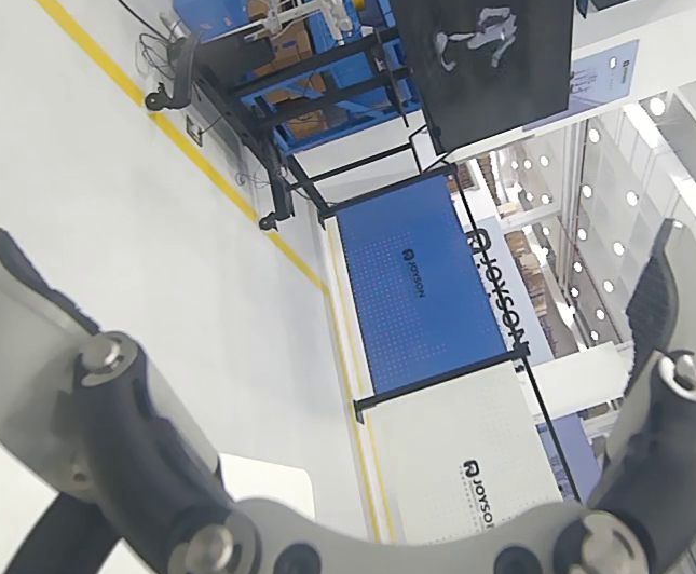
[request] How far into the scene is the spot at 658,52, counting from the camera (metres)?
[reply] 3.02
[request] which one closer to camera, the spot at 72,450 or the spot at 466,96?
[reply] spot at 72,450
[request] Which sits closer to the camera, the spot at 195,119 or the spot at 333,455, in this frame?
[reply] spot at 195,119
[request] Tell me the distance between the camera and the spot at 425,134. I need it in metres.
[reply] 3.12
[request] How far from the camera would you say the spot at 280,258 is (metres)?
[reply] 2.95
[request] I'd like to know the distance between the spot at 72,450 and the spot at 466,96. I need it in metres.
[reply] 2.68
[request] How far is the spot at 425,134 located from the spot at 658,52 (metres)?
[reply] 1.69
